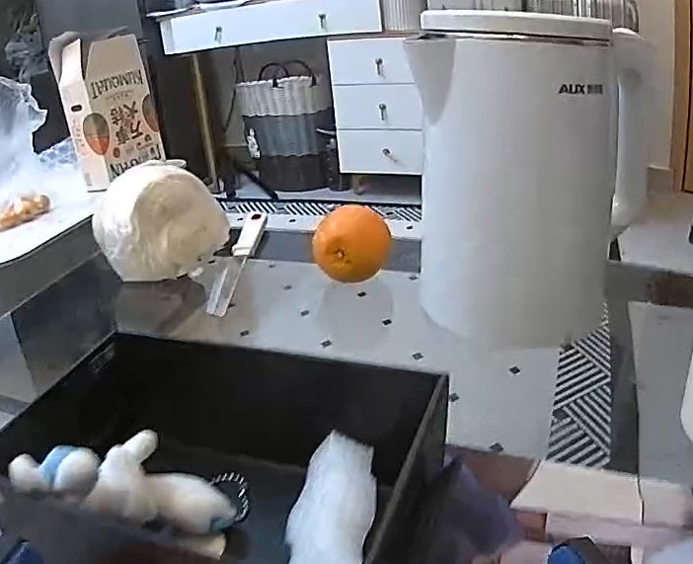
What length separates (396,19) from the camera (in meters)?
1.836

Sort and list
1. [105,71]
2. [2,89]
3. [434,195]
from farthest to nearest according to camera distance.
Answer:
[105,71] > [2,89] > [434,195]

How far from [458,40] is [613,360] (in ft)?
0.758

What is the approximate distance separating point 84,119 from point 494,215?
3.417ft

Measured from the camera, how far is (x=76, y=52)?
1.097 m

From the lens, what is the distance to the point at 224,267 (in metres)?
0.558

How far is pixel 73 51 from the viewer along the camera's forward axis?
109.8cm

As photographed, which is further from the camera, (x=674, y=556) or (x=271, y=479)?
(x=271, y=479)

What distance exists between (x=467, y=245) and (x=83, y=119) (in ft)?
3.362

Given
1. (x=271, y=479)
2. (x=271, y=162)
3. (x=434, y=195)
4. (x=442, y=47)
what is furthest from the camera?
(x=271, y=162)

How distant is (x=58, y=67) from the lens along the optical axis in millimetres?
1135

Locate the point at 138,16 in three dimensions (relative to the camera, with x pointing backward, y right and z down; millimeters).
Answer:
(-2016, -740, -1016)

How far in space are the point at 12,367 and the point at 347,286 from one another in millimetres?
284

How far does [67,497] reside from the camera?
0.194 meters

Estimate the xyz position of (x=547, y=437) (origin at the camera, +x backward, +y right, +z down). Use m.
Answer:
(-0.320, 0.114, 0.084)

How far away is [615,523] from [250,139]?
222.8 cm

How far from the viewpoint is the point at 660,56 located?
6.368 ft

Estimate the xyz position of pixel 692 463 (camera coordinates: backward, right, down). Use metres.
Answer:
(-0.286, 0.195, 0.092)

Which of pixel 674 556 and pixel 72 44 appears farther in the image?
pixel 72 44

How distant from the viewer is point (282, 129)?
2.167m

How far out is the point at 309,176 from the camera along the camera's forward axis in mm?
2231

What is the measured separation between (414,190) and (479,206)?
1.761 metres

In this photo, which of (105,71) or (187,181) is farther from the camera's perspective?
(105,71)
